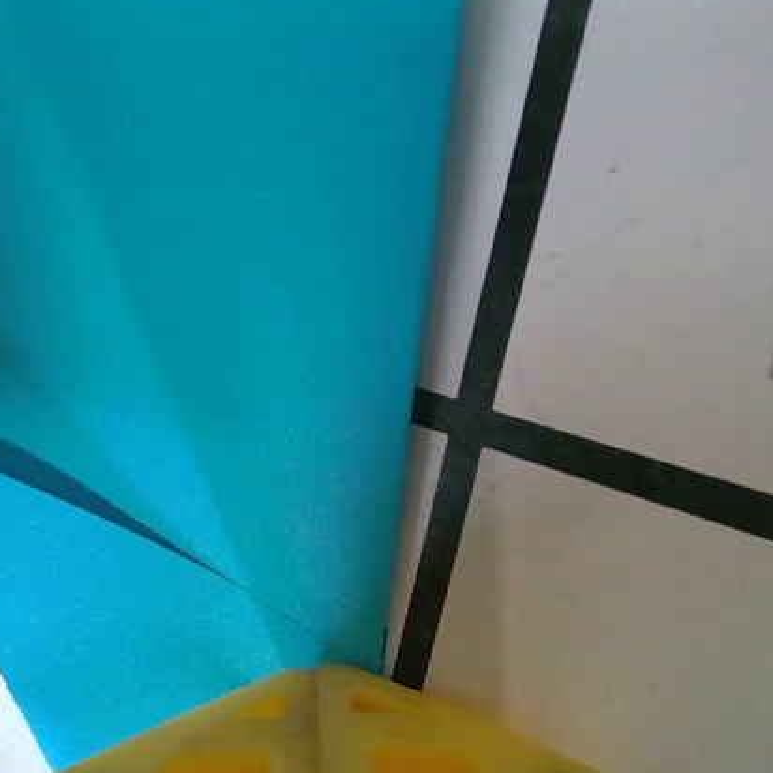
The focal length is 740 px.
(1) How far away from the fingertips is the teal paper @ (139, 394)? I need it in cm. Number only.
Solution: 4.7
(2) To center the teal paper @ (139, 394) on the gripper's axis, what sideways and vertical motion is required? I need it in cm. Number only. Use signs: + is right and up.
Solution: -2.4, 3.2
